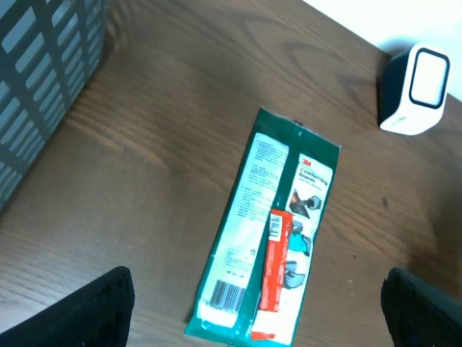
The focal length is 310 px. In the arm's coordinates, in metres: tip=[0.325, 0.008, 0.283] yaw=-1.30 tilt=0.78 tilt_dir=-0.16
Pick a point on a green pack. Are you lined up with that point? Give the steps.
Green pack: pixel (290, 159)
Going straight down, the gripper lands at: (156, 258)
Offset right in the image ≈ 0.166 m
Offset up in the image ≈ 0.134 m
Image right, in the arm's axes = (cos(yaw), sin(yaw)) = (cos(-1.30), sin(-1.30)) = (0.267, -0.964)
Image up, in the arm's axes = (-sin(yaw), cos(yaw)) = (0.964, 0.267)
Move = offset right × image right + offset up × image up = 0.166 × (0.267, -0.964) + 0.134 × (0.964, 0.267) = (0.173, -0.124) m
Target = tip + move = (0.325, 0.008) + (0.173, -0.124) = (0.498, -0.116) m
Length of the move = √(0.173² + (-0.124)²) = 0.213 m
Lined up (within 0.02 m)? 0.213 ≥ 0.02, so no
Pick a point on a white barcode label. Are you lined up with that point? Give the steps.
White barcode label: pixel (228, 293)
Going straight down, the gripper lands at: (156, 258)
Offset right in the image ≈ 0.084 m
Offset up in the image ≈ -0.039 m
Image right, in the arm's axes = (cos(yaw), sin(yaw)) = (cos(-1.30), sin(-1.30)) = (0.267, -0.964)
Image up, in the arm's axes = (-sin(yaw), cos(yaw)) = (0.964, 0.267)
Move = offset right × image right + offset up × image up = 0.084 × (0.267, -0.964) + (-0.039) × (0.964, 0.267) = (-0.015, -0.091) m
Target = tip + move = (0.325, 0.008) + (-0.015, -0.091) = (0.310, -0.083) m
Length of the move = √((-0.015)² + (-0.091)²) = 0.092 m
Lined up (within 0.02 m)? 0.092 ≥ 0.02, so no
